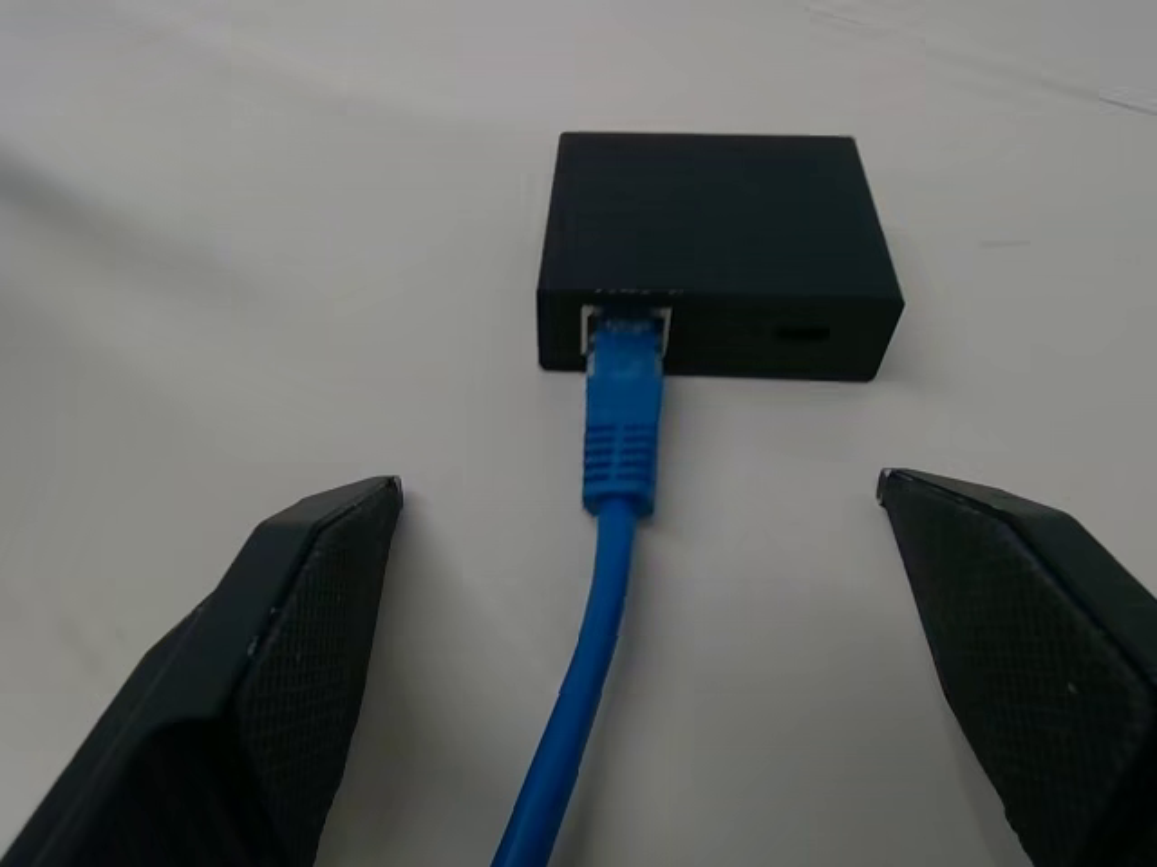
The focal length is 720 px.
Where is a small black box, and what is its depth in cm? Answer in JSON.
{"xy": [749, 235], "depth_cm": 12.1}
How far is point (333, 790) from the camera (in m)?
0.079
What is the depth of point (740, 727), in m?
0.091
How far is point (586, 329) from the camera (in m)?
0.119
